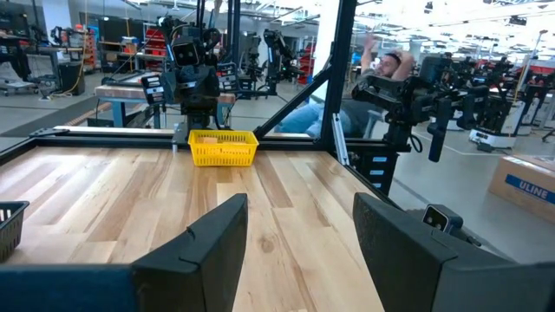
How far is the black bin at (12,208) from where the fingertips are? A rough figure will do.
Close to 40 centimeters.

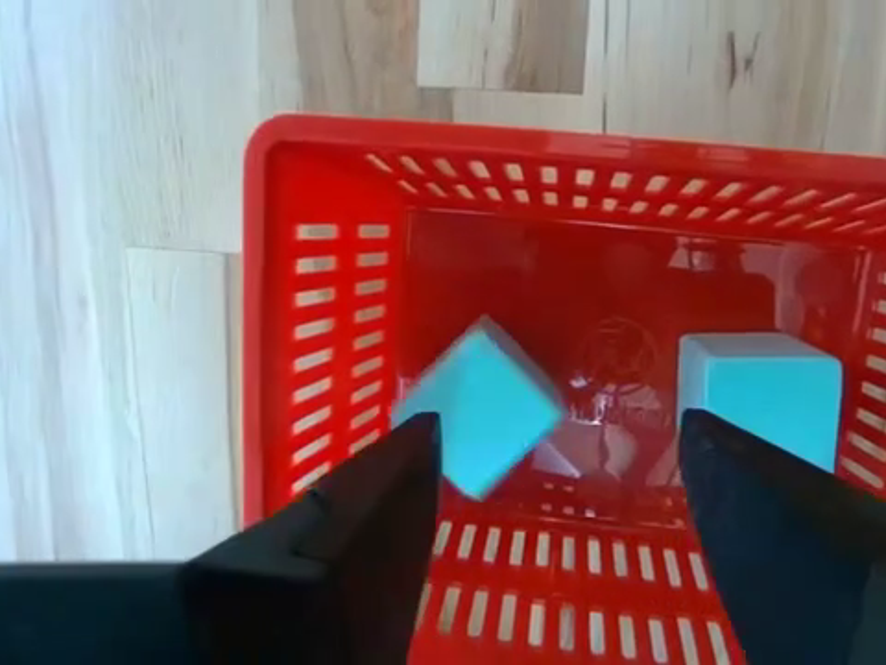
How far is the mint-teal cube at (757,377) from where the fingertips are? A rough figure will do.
Close to 5 centimeters.

